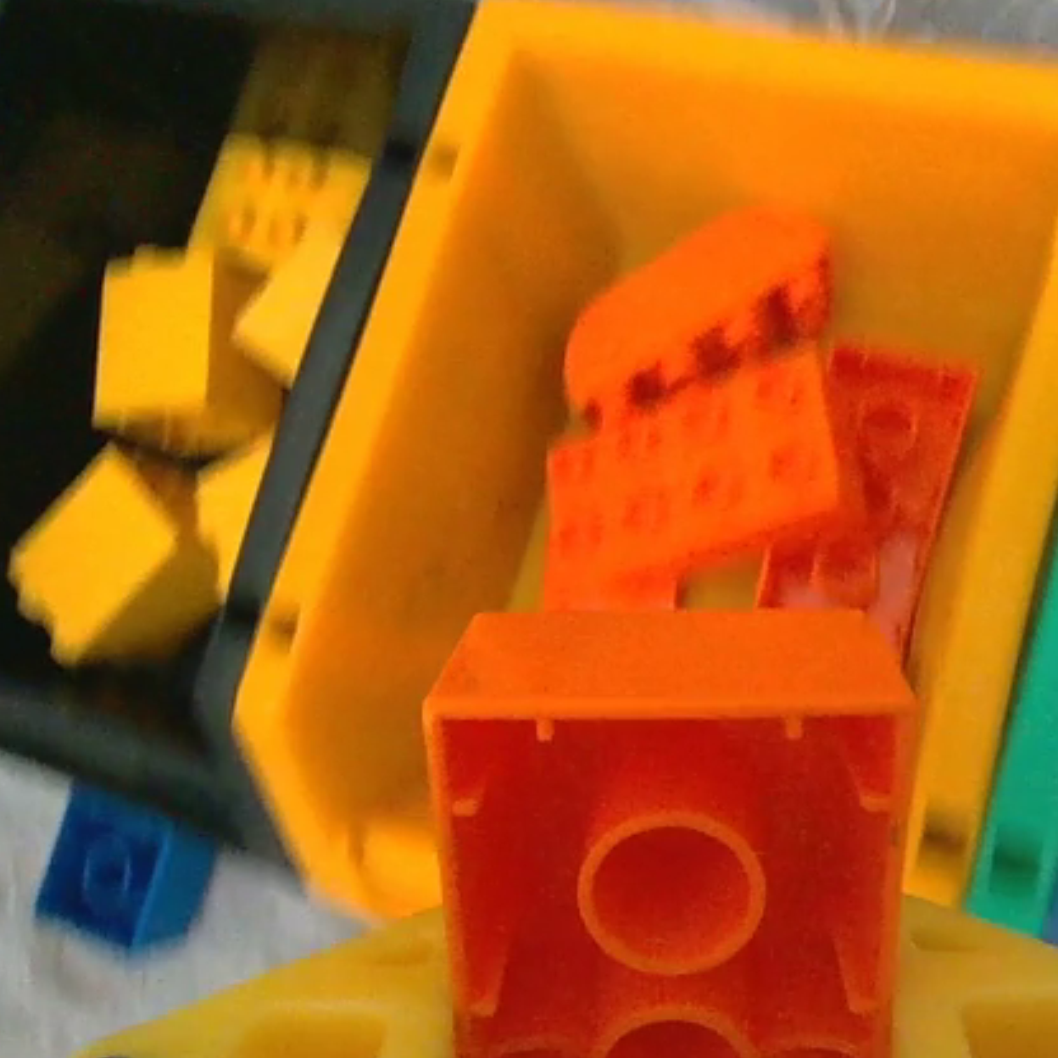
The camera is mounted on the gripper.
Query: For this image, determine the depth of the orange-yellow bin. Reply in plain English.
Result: About 17.5 centimetres from the camera.
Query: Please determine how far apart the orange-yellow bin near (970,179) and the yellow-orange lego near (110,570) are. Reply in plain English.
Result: roughly 20.7 centimetres
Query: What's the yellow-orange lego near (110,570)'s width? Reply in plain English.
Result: 4.6 centimetres, roughly.
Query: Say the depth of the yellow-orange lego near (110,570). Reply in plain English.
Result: The yellow-orange lego near (110,570) sits about 23.4 centimetres away.
